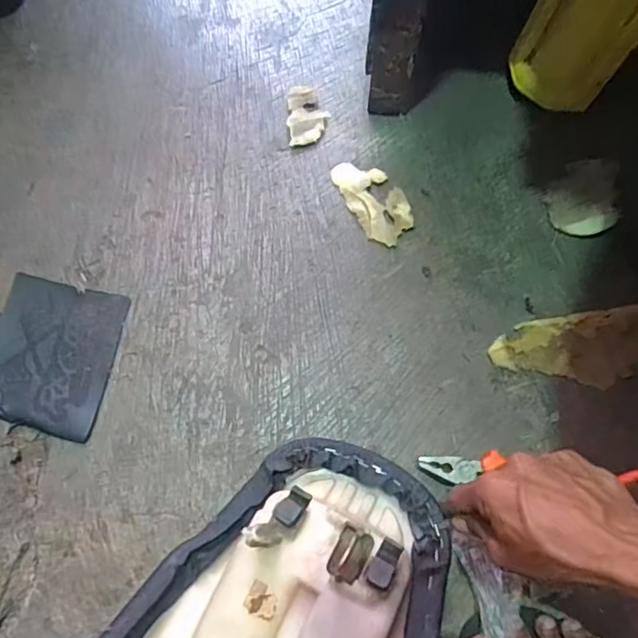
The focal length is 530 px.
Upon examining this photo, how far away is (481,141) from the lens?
633mm

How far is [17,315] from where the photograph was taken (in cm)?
55.5

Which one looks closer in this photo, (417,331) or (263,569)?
(263,569)

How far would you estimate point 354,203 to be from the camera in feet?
1.971

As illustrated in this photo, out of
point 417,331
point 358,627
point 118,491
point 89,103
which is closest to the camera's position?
point 358,627

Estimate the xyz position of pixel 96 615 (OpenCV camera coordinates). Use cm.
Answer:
(-19.9, 26.5, 47.7)

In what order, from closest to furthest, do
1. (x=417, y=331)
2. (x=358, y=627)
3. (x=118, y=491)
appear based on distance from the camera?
1. (x=358, y=627)
2. (x=118, y=491)
3. (x=417, y=331)

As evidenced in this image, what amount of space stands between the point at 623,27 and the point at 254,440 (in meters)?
0.545

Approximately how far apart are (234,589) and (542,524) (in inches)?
9.20

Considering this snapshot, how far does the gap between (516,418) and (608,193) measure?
270 mm

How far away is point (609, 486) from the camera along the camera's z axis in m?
0.359

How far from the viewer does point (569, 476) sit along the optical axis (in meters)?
0.366

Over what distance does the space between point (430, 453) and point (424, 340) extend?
0.115 m

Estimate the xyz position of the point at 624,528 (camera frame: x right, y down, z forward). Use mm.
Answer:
(187, 128, 327)

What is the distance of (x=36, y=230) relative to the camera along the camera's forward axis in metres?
0.578

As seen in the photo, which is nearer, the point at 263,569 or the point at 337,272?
the point at 263,569

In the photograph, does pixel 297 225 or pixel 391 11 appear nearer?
pixel 391 11

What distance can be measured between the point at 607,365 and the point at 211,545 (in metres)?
0.419

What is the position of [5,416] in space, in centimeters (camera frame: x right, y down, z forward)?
(-30.5, 9.5, 52.0)

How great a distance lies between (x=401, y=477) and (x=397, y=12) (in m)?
0.435

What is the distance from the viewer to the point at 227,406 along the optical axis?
53.6cm

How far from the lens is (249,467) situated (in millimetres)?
520

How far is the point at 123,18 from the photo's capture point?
2.191 feet
